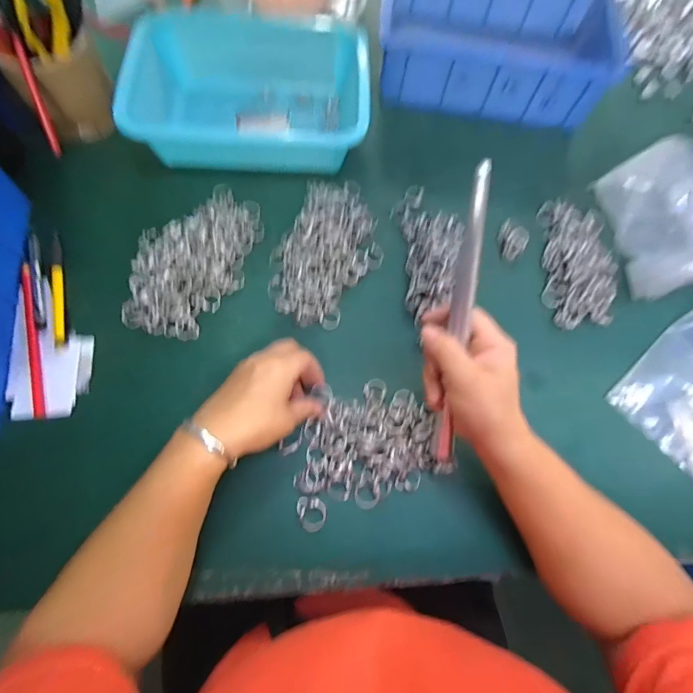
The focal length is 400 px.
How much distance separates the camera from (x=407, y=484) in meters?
0.372

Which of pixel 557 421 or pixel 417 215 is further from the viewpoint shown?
pixel 417 215

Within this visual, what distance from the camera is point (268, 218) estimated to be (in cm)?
47.0

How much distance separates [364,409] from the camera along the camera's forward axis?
0.395 m

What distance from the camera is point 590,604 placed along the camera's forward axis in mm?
298

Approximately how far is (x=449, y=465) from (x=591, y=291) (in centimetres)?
25.2

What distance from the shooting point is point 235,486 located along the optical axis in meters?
0.362

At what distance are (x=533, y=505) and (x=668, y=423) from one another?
0.203 m

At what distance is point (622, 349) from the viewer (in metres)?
0.438

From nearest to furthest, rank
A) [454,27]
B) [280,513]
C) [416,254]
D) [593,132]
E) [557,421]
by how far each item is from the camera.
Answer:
[280,513] < [557,421] < [416,254] < [593,132] < [454,27]

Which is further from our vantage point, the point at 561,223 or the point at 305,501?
the point at 561,223

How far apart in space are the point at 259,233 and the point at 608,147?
0.454 meters

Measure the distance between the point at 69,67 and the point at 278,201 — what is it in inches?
10.13

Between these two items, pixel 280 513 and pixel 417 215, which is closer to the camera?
pixel 280 513

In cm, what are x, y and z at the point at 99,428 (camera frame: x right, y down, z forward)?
(-25.2, 8.4, 41.1)

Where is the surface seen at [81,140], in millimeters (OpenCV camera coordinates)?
(-319, -247, 485)

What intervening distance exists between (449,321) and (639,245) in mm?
296

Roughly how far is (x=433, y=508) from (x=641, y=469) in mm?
209

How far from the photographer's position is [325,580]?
13.71 inches

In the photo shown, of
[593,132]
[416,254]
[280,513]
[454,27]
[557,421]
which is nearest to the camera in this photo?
[280,513]

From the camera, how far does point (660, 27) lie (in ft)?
1.965

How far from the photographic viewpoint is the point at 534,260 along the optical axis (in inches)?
18.51

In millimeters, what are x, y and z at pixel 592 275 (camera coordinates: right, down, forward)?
(269, -78, 442)
